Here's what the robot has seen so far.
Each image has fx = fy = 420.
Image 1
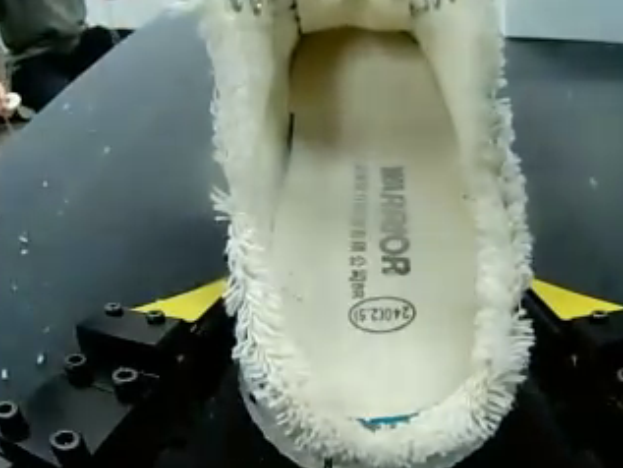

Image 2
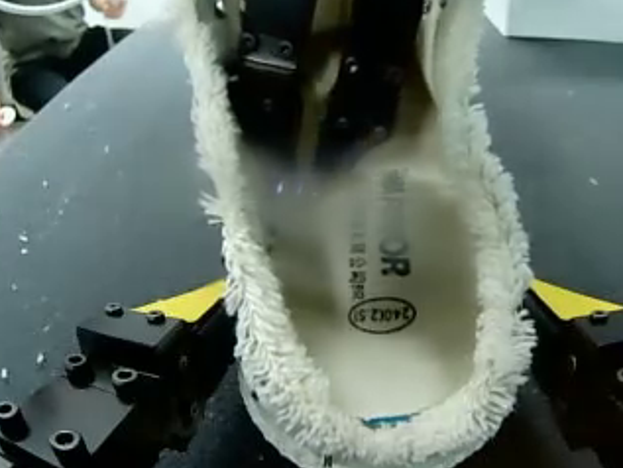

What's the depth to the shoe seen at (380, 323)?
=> Estimated at 0.103 m.
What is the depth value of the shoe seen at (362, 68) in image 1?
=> That's 0.150 m.
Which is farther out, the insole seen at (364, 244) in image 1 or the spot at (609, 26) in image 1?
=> The more distant is the spot at (609, 26) in image 1.
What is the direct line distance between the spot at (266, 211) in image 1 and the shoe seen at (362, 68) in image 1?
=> ~0.076 m
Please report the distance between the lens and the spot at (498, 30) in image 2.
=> Depth: 0.298 m.
